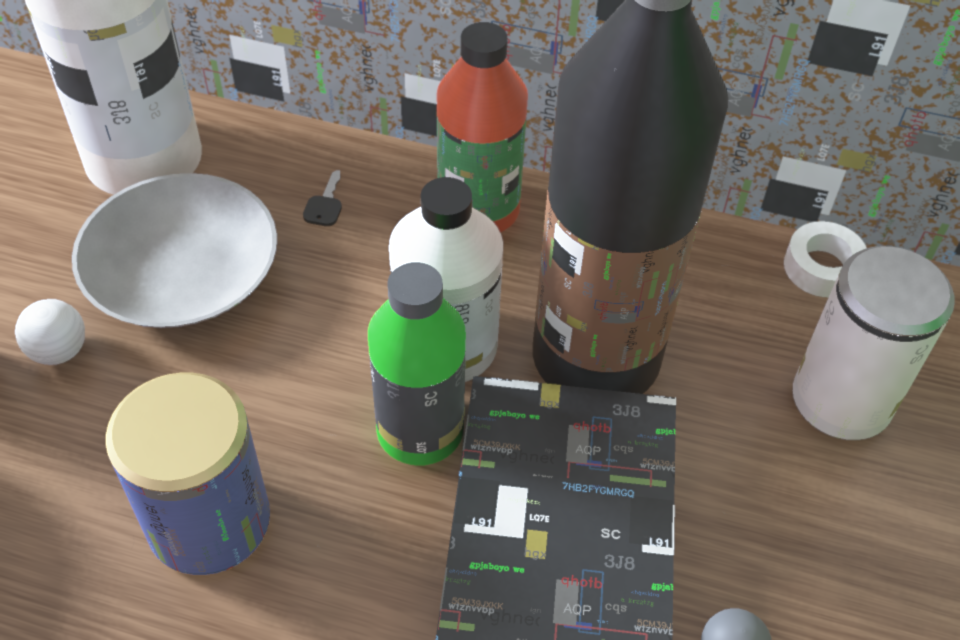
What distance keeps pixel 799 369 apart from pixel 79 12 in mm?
511

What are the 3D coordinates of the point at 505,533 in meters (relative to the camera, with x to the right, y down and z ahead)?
(0.015, 0.123, 0.670)

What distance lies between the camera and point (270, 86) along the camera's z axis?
1194 mm

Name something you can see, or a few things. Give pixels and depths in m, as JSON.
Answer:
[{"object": "key", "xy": [324, 205], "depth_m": 0.857}]

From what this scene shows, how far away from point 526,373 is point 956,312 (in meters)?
0.31

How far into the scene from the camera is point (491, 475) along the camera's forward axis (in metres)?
0.69

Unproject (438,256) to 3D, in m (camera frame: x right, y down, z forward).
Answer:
(-0.024, -0.037, 0.682)

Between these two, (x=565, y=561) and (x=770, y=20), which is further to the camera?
(x=770, y=20)

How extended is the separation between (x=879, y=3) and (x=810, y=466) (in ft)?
1.32

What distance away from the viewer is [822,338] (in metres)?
0.70

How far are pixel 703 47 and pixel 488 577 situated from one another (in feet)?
1.01

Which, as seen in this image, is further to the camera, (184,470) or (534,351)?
(534,351)

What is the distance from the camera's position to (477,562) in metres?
0.66

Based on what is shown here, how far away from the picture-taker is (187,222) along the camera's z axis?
2.757 ft

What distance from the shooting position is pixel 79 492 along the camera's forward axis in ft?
2.34

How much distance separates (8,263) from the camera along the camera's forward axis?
82.2cm

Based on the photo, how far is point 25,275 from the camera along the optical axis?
0.81 meters
